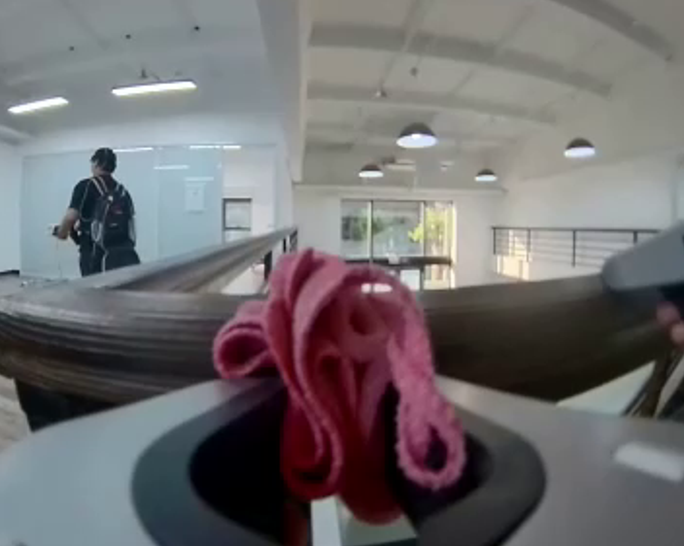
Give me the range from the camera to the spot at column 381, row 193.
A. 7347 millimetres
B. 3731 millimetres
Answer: A
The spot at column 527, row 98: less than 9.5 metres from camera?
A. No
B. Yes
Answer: B
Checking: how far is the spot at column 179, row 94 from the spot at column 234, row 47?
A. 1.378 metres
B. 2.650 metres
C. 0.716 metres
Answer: A
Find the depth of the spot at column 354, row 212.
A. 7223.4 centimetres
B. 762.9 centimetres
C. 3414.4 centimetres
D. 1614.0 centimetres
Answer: B
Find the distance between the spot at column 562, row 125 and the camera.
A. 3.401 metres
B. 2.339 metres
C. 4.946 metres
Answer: C
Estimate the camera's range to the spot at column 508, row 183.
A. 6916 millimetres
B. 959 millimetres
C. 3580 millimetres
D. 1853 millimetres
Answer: A
